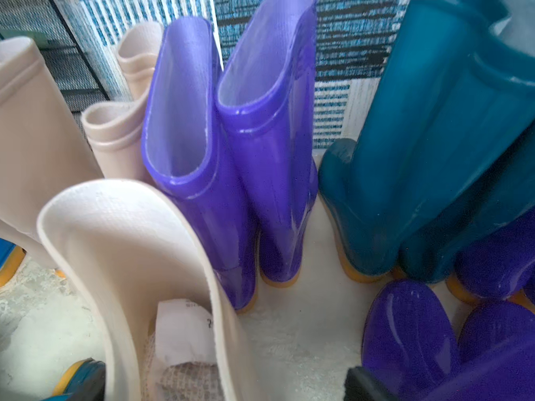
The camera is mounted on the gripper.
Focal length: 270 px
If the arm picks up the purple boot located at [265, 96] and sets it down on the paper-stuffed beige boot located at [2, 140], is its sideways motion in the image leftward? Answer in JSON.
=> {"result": "yes"}
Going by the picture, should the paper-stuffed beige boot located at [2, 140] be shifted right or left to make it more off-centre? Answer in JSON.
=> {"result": "left"}
